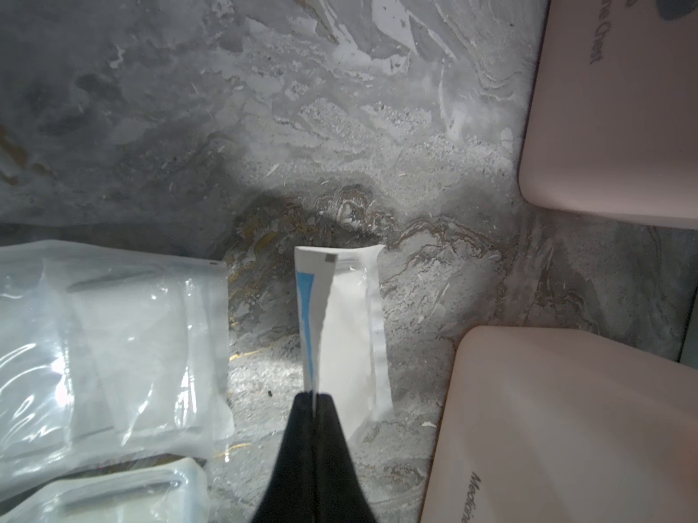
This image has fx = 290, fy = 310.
Is the gap between the camera and the surface at [471, 441] smaller than 4 inches? Answer yes or no.
no
is the surface at [535, 45] nearer to camera compared to the surface at [162, 330]
Answer yes or no.
no
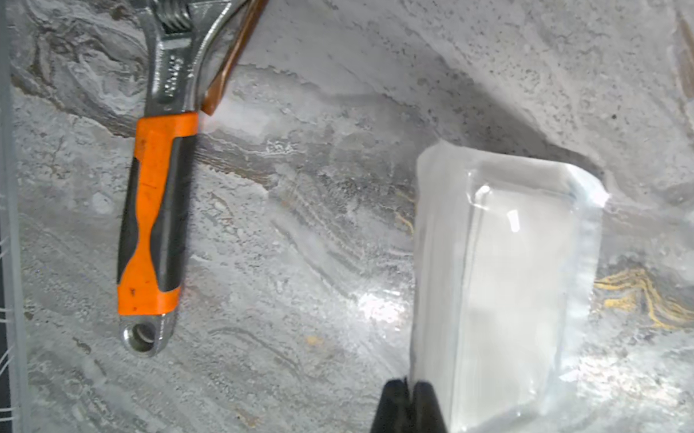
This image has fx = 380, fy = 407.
Is the gap between the camera and the surface at [2, 64] smaller than 20 inches? Answer yes or no.
yes
is the surface at [225, 213] nearer to camera compared to the surface at [648, 151]
Answer yes or no.
no
